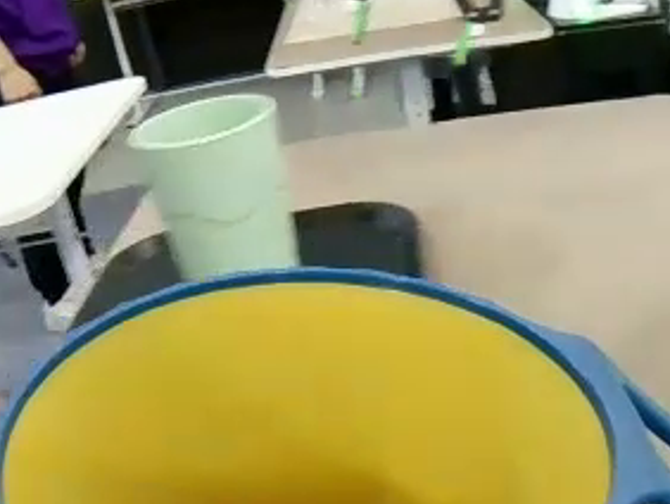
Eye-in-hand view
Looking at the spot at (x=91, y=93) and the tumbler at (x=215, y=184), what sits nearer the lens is the tumbler at (x=215, y=184).
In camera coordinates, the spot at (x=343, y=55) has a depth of 67.0 inches.
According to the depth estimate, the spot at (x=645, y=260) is 23.3 inches from the camera.
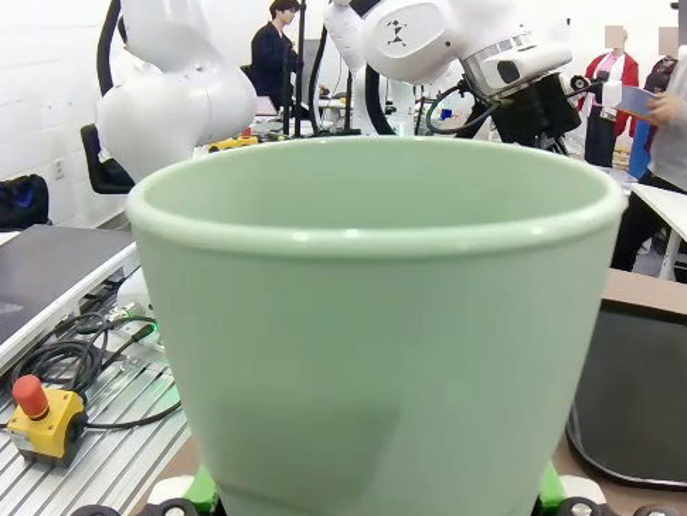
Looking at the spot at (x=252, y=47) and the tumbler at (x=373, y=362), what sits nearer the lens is the tumbler at (x=373, y=362).
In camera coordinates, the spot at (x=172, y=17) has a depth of 24.2 inches.
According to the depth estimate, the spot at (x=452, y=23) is 19.1 inches from the camera.
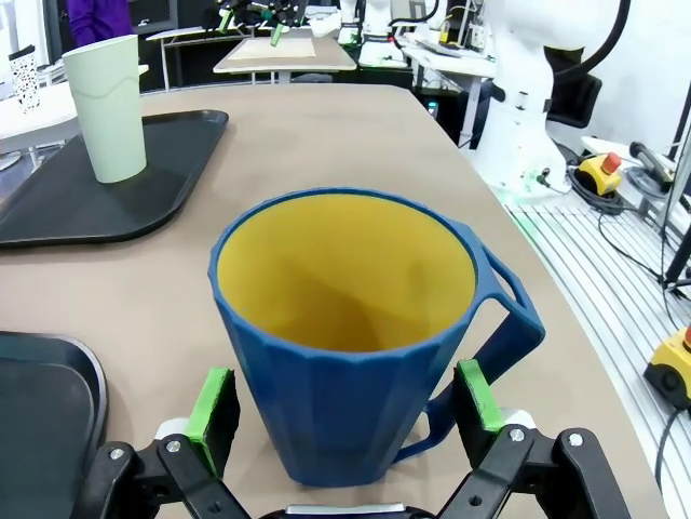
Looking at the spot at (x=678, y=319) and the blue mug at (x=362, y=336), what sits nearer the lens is the blue mug at (x=362, y=336).
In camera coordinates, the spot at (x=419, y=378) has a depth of 3.7 inches.
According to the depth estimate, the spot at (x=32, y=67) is 27.1 inches from the camera.
